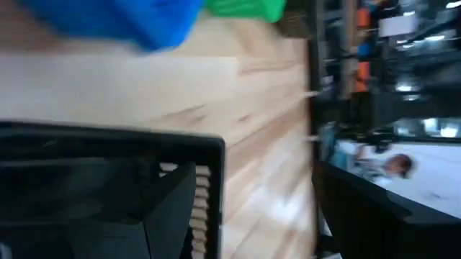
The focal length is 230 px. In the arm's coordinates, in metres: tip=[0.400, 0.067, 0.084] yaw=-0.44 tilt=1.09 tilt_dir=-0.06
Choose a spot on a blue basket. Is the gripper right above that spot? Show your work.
Blue basket: at (153, 22)
Where the gripper would land: (137, 161)
Offset right in the picture ≈ -0.044 m (measured parallel to the ground, though from here the point appears right of the landing spot)
Offset up in the picture ≈ 0.057 m
Picture right, in the arm's axes = (cos(yaw), sin(yaw)) = (cos(-0.44), sin(-0.44)) = (0.905, -0.426)
Picture up, in the arm's axes = (-sin(yaw), cos(yaw)) = (0.426, 0.905)
Move = offset right * picture right + offset up * picture up = -0.044 * (0.905, -0.426) + 0.057 * (0.426, 0.905) = (-0.016, 0.070) m
Target = tip + move = (0.400, 0.067) + (-0.016, 0.070) = (0.384, 0.137) m
Length of the move = sqrt((-0.016)^2 + 0.070^2) = 0.072 m
Lined up (within 0.02 m)? 0.072 >= 0.02, so no
